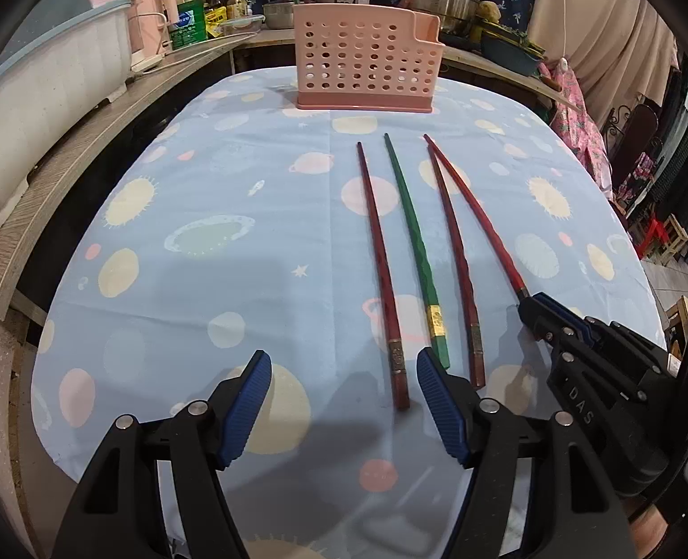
Along the camera's viewing axis, the perforated pink plastic basket near (x=369, y=57) is 244 mm out.
Pixel (x=183, y=385) sits 133 mm from the camera.
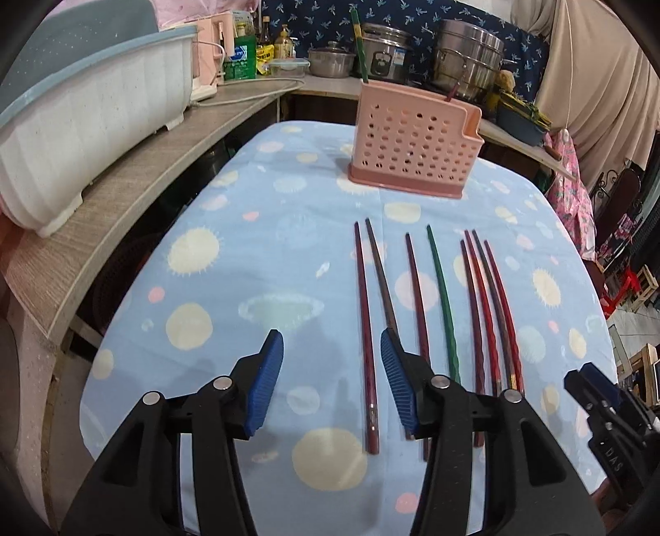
Along the camera's viewing axis, the blue spotted tablecloth near (x=248, y=268) is 243 mm out.
The wooden counter near (x=124, y=198) sits 207 mm from the camera.
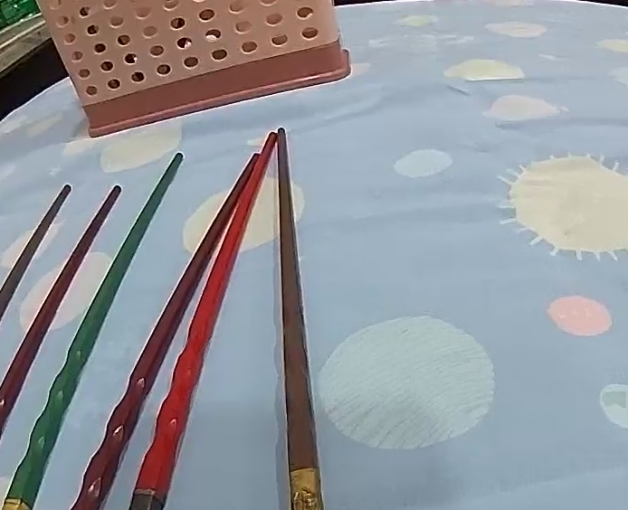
Along the camera's viewing axis, pixel (x=334, y=136) is 276 mm out.
Pixel (x=425, y=267) sits 186 mm from the camera.
